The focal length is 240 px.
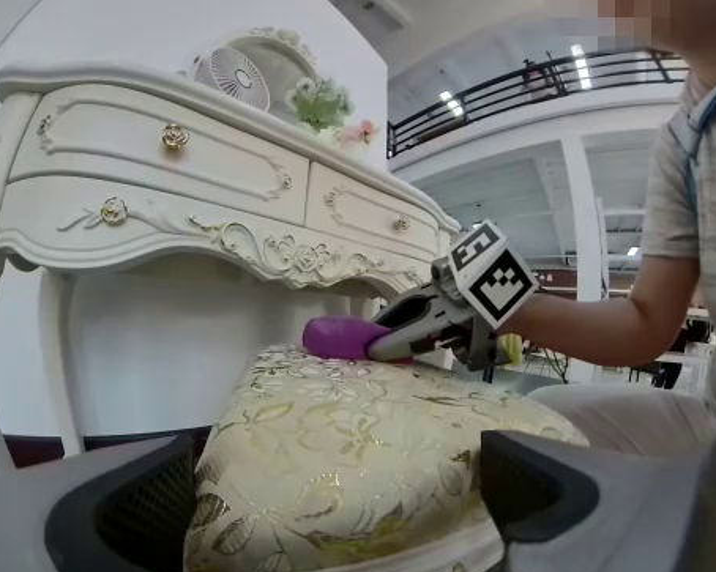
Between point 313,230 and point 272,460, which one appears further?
point 313,230

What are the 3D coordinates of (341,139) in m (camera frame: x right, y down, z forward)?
(-0.043, -0.426, 0.652)

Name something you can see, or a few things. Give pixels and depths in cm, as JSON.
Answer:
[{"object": "cloth", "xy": [343, 338], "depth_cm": 26.7}, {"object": "cushion", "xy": [346, 460], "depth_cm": 8.3}]

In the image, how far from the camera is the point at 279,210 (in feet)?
1.108

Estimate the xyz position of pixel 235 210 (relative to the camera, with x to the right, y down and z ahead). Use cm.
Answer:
(-15.6, -10.3, 28.8)

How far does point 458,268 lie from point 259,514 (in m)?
0.242

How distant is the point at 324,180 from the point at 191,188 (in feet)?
0.696

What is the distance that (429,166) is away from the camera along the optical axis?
2.938 metres

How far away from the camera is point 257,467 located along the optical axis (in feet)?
0.245

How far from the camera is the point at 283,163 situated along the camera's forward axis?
341mm

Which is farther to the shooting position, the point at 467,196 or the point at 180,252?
the point at 467,196

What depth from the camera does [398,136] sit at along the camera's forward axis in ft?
11.659

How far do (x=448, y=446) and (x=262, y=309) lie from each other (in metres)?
0.722

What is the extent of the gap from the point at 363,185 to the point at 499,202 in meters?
3.872

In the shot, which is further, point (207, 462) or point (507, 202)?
point (507, 202)

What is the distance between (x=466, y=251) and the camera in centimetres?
24.2

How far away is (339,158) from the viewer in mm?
399

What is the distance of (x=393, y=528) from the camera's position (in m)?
0.062
